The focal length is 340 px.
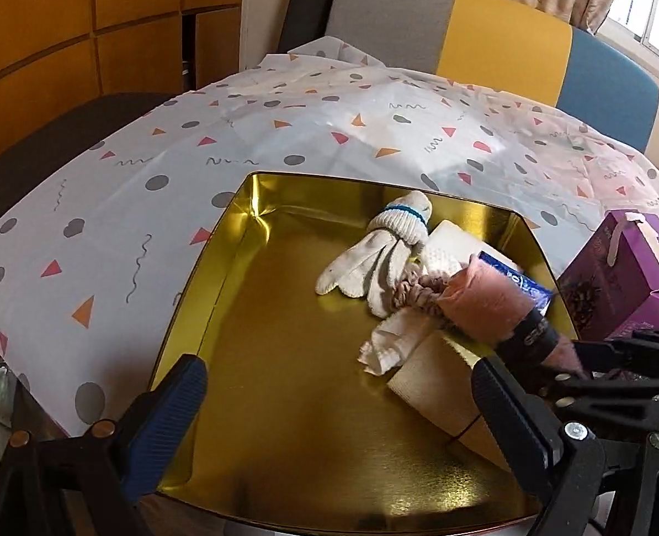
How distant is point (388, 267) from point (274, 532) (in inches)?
8.06

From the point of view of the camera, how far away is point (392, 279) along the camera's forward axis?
10.02 inches

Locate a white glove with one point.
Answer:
(374, 254)

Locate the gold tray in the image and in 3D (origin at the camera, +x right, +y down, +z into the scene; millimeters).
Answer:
(230, 271), at (-86, 3, 285)

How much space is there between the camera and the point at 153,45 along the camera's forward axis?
820 millimetres

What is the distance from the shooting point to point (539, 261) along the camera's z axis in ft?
0.877

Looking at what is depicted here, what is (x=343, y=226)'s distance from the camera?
338 millimetres

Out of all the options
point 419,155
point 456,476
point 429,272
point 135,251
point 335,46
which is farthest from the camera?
point 335,46

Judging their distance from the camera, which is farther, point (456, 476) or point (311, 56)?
point (311, 56)

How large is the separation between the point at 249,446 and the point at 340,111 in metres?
0.503

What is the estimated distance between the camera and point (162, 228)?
0.318m

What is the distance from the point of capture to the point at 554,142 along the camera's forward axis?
66.3 cm

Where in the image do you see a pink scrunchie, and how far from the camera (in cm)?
(424, 288), 22.8 cm

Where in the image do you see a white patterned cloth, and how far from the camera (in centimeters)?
(131,204), 34.2 centimeters

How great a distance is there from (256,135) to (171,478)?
1.434 feet

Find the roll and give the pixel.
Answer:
(484, 304)

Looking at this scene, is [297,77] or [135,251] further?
[297,77]

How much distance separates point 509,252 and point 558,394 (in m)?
0.223

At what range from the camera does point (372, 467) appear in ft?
0.599

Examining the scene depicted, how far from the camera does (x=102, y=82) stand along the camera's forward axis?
710mm

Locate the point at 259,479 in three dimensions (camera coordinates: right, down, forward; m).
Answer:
(-0.043, 0.126, 0.171)

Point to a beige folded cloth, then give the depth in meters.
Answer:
(435,382), 0.197 meters

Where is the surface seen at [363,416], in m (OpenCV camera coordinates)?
(0.022, 0.097, 0.207)
